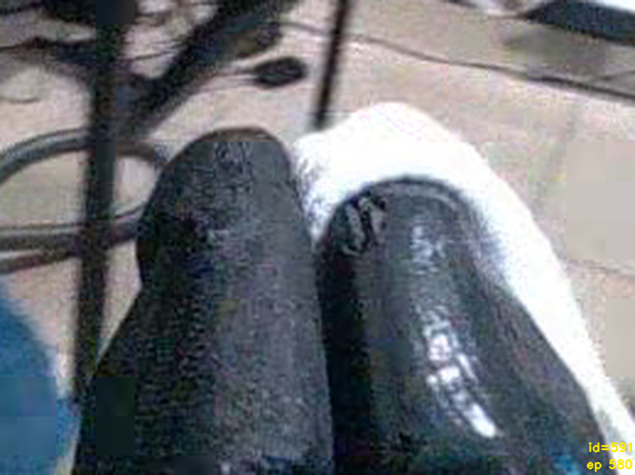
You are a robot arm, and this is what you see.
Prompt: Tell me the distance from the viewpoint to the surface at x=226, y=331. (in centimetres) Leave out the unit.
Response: 6.4

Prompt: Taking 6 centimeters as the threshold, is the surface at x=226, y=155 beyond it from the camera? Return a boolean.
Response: True

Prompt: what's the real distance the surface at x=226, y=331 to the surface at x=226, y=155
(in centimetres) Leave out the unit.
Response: 2.3

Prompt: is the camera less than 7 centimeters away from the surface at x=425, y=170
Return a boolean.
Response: False

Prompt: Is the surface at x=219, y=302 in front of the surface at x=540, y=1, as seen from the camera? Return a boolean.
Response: True

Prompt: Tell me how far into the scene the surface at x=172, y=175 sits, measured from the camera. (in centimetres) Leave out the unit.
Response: 8.5

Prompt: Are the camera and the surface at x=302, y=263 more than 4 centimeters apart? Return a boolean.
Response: True

